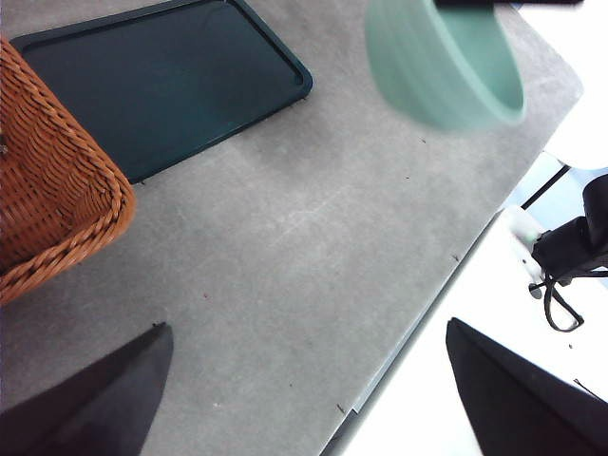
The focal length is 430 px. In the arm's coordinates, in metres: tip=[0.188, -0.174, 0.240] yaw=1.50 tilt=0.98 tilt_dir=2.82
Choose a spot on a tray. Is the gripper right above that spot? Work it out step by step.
Tray: at (161, 76)
Spot straight below the gripper: (200, 436)
Offset right in the picture ≈ -0.084 m
Offset up in the picture ≈ 0.309 m
Picture right, in the arm's axes = (cos(yaw), sin(yaw)) = (cos(1.50), sin(1.50)) = (0.071, 0.997)
Picture up, in the arm's axes = (-sin(yaw), cos(yaw)) = (-0.997, 0.071)
Move = offset right * picture right + offset up * picture up = -0.084 * (0.071, 0.997) + 0.309 * (-0.997, 0.071) = (-0.314, -0.062) m
Goal = tip + move = (0.188, -0.174) + (-0.314, -0.062) = (-0.126, -0.236) m
Length of the move = sqrt((-0.314)^2 + (-0.062)^2) = 0.320 m
Lined up (within 0.02 m)? 0.320 >= 0.02, so no
